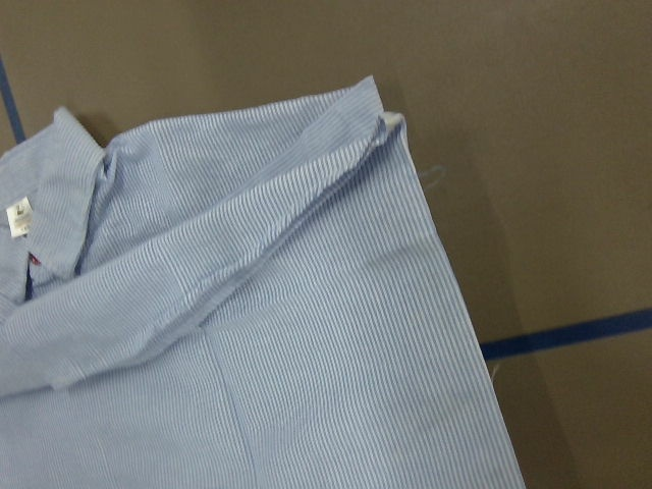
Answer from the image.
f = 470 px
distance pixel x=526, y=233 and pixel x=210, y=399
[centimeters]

21.5 centimeters

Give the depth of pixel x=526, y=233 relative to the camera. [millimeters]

238 millimeters

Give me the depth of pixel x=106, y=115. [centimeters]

31.7 centimeters

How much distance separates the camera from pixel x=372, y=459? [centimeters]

26.8 centimeters

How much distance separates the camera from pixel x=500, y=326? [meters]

0.246 meters

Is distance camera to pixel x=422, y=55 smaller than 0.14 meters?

no

